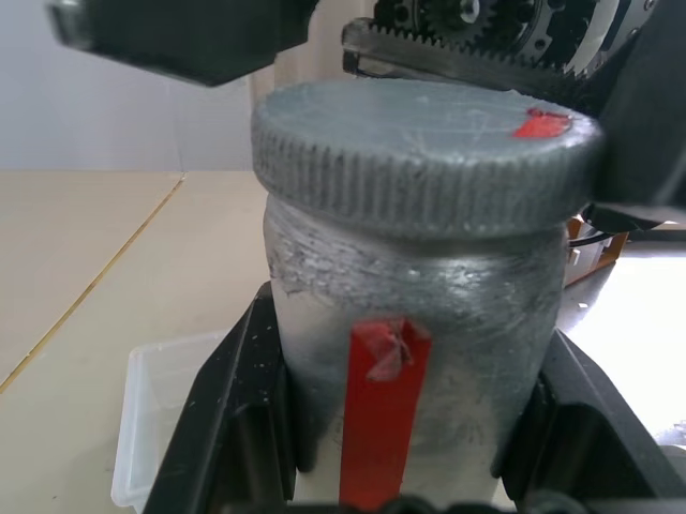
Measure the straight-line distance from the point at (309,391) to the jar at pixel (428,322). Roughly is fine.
1 inch or so.
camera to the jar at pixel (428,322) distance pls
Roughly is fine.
Estimated at 2 inches.
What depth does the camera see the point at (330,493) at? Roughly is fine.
3 inches, roughly.
